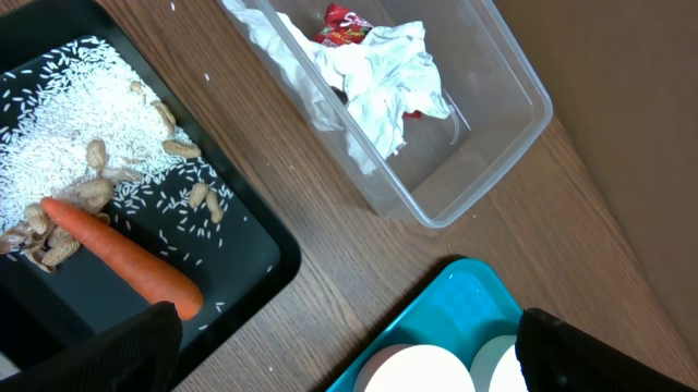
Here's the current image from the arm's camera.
Robot, how far are your fingertips from the carrot at x=158, y=282? Reply in plain English.
=> Measured from the fingertips, the carrot at x=158, y=282 is 8.8 inches away.
How far to the side of the end effector does the black tray at x=61, y=306 lie? Reply in plain English.
=> To line the gripper up with the black tray at x=61, y=306, it needs to move 8.5 inches to the left.
how far is the black tray at x=61, y=306 in front of gripper along the direction its pointing
Reply in plain English.
=> Ignoring sideways offset, the black tray at x=61, y=306 is ahead of the fingertips along the gripper's axis by 5.1 inches.
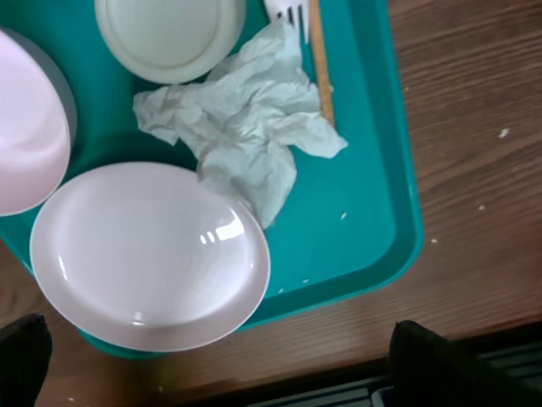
Robot, how far are your fingertips from the teal tray at x=344, y=233? Reply in plain English.
=> Measured from the fingertips, the teal tray at x=344, y=233 is 8.9 inches away.
